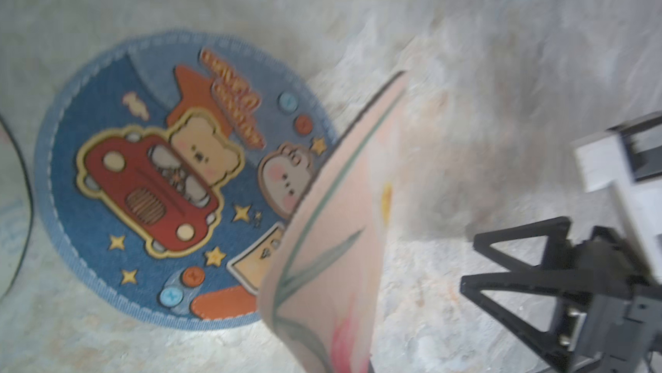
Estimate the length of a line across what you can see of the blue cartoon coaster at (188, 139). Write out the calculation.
Real span: about 16.5 cm
Opposite edges: (113, 305), (231, 37)
Span in pixels = sqrt((231 - 113)^2 + (305 - 37)^2) = 293 px
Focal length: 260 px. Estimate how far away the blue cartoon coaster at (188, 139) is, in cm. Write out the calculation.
Depth = focal length * real span / span in pixels = 260 * 16.5 / 293 = 14.6 cm
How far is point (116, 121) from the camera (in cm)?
14.0
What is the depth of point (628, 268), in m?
0.162
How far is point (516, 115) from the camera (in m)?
0.268
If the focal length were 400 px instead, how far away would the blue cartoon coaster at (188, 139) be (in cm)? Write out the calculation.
Depth = focal length * real span / span in pixels = 400 * 16.5 / 293 = 22.5 cm
